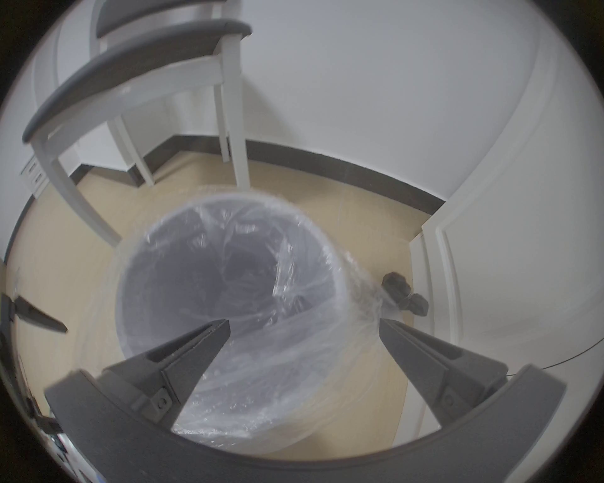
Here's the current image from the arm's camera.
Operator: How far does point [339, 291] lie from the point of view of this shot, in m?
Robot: 0.135 m, roughly.
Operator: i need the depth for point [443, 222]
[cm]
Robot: 32.7 cm from the camera.
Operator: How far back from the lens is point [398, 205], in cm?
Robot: Maybe 58.1 cm.
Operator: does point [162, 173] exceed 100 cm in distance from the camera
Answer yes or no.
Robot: No
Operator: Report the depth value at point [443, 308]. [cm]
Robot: About 26.2 cm.
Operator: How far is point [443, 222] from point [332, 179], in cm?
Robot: Roughly 40.8 cm.
